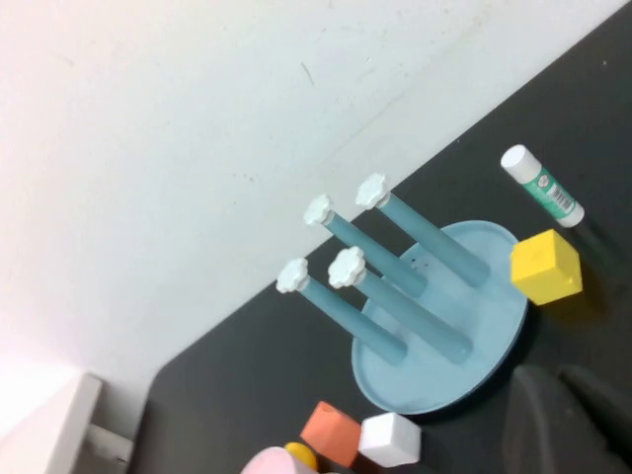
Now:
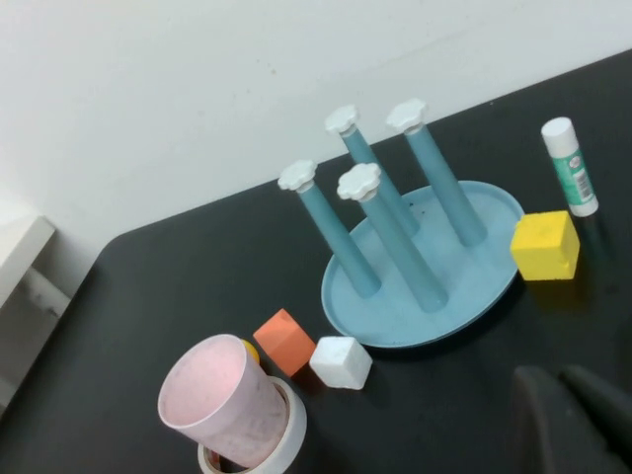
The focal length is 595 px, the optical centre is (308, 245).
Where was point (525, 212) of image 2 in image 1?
[518, 239]
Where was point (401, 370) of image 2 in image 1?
[450, 430]
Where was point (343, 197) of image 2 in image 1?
[336, 286]
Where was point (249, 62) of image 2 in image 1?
[225, 178]
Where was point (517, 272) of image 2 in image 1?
[528, 299]
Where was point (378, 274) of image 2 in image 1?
[402, 338]
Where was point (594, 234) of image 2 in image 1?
[592, 238]
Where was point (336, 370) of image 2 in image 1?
[386, 450]
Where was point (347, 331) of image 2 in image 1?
[388, 405]
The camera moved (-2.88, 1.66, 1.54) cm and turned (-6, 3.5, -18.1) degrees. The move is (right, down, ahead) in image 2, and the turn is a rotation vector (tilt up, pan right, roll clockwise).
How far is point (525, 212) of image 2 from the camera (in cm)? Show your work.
In image 1: (518, 239)
Lens distortion: small
With the camera's turn undone = (518, 239) rotated by (6, -3.5, 18.1) degrees = (480, 237)
Parallax in x = 480 - 525 = -45 px
Pixels from centre = 480 - 308 = 172 px
Depth = (focal length * move right - pixels from centre * move ahead) / parallax = (595 * (-2.88) - 172 * 1.54) / (-45) = (-1713.6 - 264.88) / (-45) = -1978.48 / (-45) = 44.0 cm
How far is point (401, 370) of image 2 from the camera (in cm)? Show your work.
In image 1: (450, 430)
Lens distortion: small
With the camera's turn undone = (450, 430) rotated by (6, -3.5, 18.1) degrees = (357, 391)
Parallax in x = 357 - 401 = -44 px
Pixels from centre = 357 - 308 = 49 px
Depth = (focal length * move right - pixels from centre * move ahead) / parallax = (595 * (-2.88) - 49 * 1.54) / (-44) = (-1713.6 - 75.46) / (-44) = -1789.06 / (-44) = 40.7 cm
